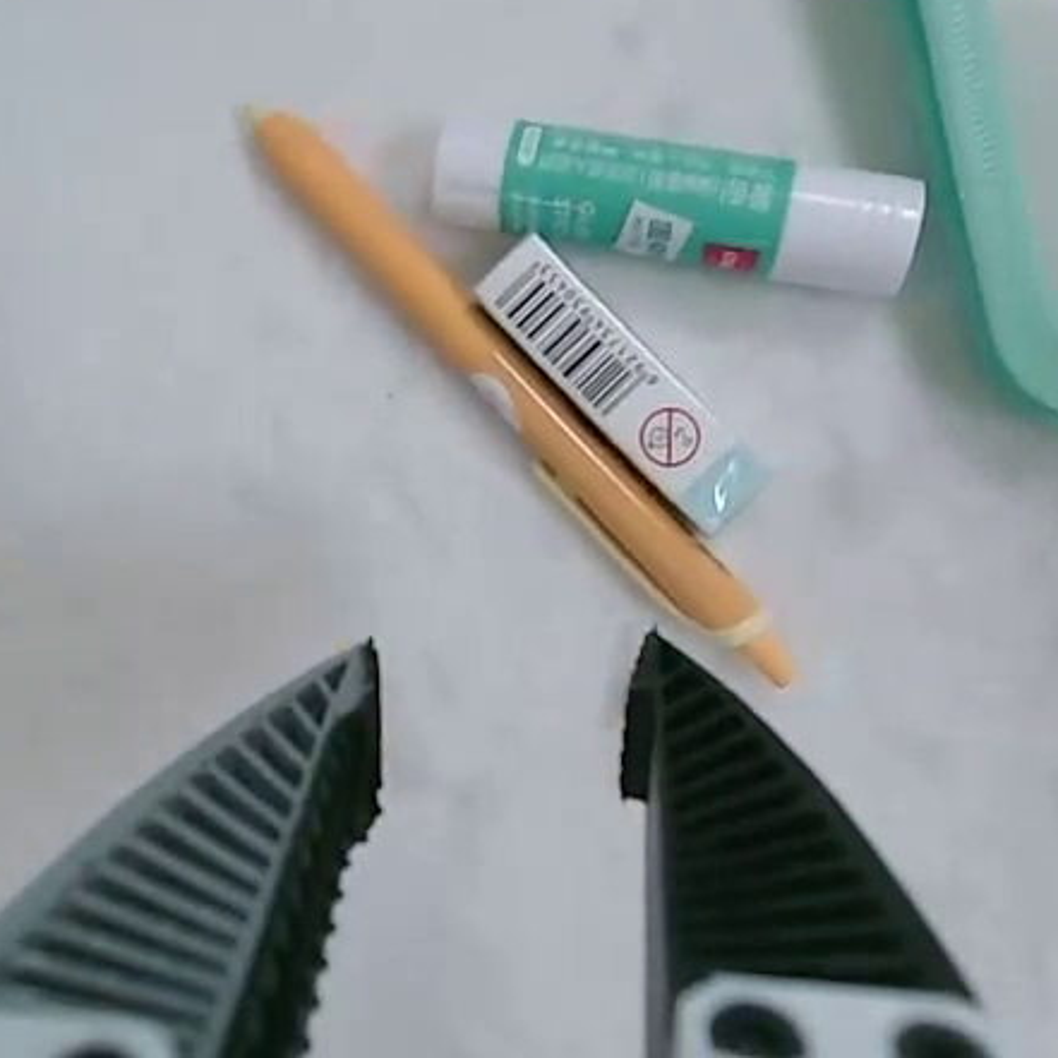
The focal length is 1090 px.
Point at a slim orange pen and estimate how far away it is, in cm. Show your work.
Location: (624, 512)
Edges: (251, 111), (784, 682)
Span in pixels = √((784 − 251)² + (682 − 111)²) = 781 px
Physical span ≈ 13.4 cm
Distance = focal length × physical span ÷ span in pixels = 1090 × 13.4 ÷ 781 = 18.7 cm
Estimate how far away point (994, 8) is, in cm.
17.7
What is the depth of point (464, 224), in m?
0.185
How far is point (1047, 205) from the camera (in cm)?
17.7
